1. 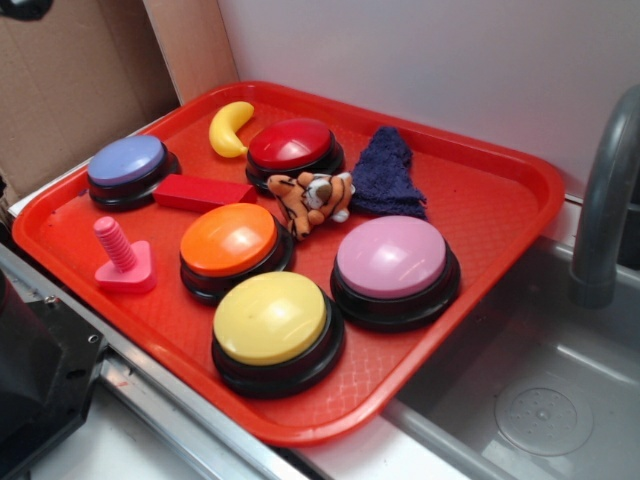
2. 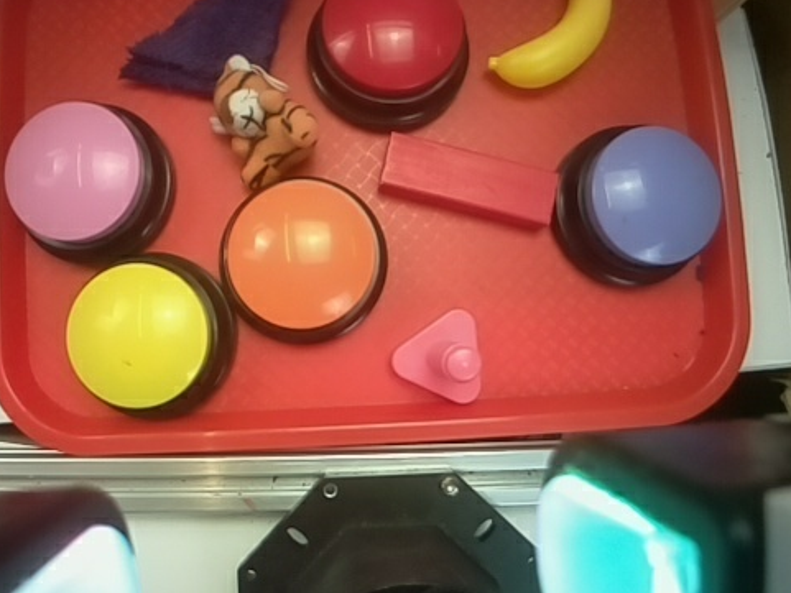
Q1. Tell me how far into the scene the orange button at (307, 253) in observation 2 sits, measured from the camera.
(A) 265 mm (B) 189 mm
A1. (A)

